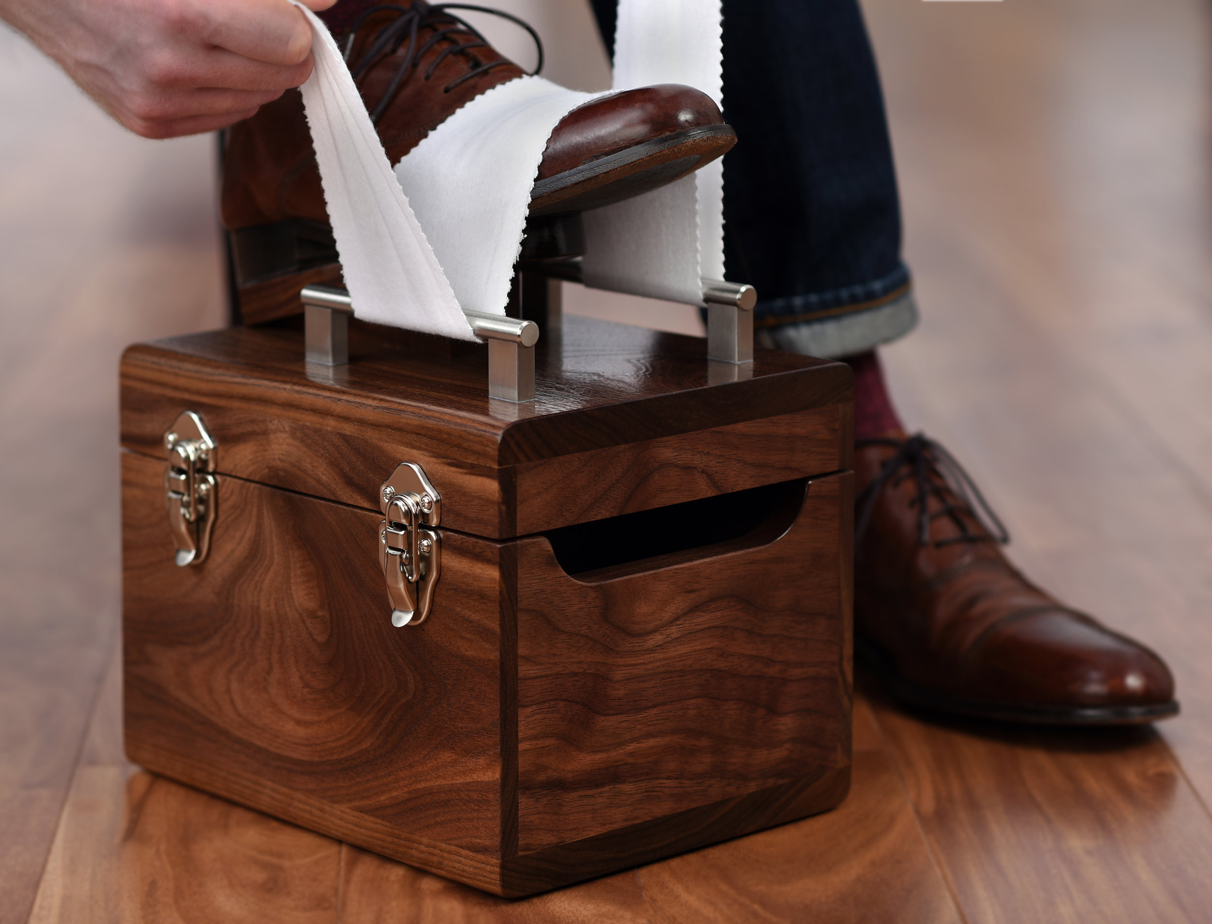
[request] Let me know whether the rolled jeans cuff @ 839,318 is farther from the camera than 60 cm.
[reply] Yes
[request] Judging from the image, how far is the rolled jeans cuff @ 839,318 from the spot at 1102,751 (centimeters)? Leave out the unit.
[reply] 32
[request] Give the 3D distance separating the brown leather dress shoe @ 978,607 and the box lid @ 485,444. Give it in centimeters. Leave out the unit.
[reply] 41
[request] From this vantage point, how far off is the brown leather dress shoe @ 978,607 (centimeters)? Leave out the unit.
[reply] 136
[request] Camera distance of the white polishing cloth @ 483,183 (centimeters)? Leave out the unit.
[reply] 115
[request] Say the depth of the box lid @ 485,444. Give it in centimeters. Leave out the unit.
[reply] 107
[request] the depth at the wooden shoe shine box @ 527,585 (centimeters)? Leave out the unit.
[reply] 110
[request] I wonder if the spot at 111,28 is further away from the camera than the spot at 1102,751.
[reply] No
